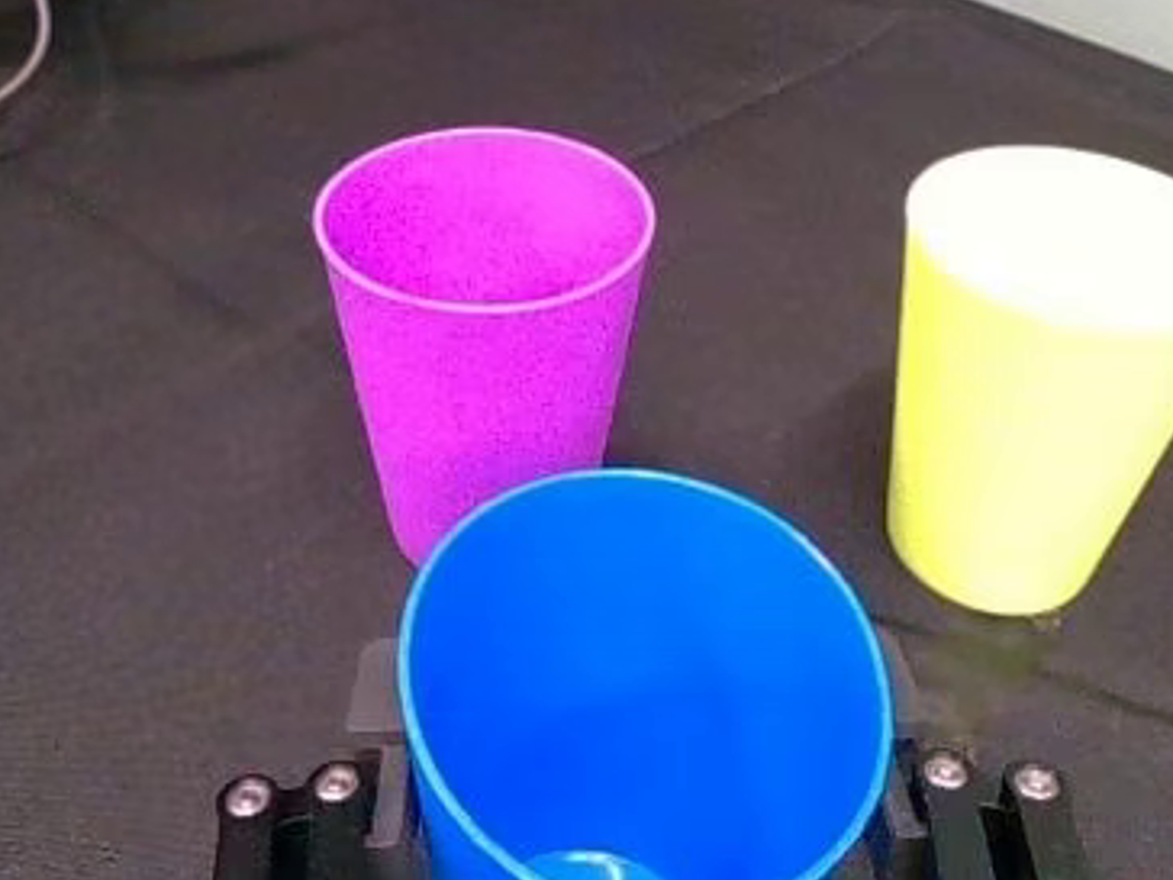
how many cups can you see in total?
There are three cups.
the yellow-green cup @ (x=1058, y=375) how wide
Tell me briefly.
The yellow-green cup @ (x=1058, y=375) measures 5.6 cm across.
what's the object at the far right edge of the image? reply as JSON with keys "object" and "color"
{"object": "cup", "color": "yellow"}
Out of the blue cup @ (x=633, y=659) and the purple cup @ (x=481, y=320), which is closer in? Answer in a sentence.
Between the blue cup @ (x=633, y=659) and the purple cup @ (x=481, y=320), the lens is nearest to the blue cup.
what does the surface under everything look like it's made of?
It looks like dark fabric, probably a black cloth.
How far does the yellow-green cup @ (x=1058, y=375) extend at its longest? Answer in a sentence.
The physical length of the yellow-green cup @ (x=1058, y=375) comes to roughly 9.4 cm.
